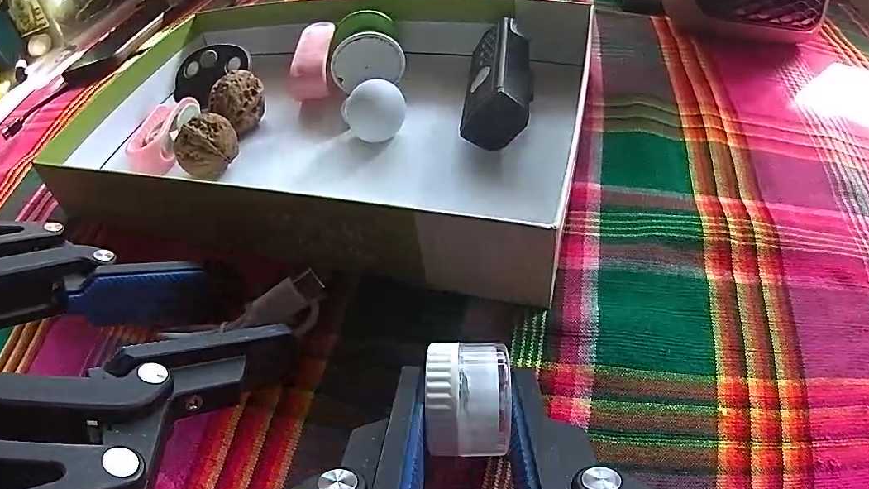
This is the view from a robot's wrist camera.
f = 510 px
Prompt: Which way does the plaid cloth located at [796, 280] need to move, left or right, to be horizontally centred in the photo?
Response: left

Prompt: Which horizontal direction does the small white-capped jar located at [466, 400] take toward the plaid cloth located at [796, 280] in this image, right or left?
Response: right

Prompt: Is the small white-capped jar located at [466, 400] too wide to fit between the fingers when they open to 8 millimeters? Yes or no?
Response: yes

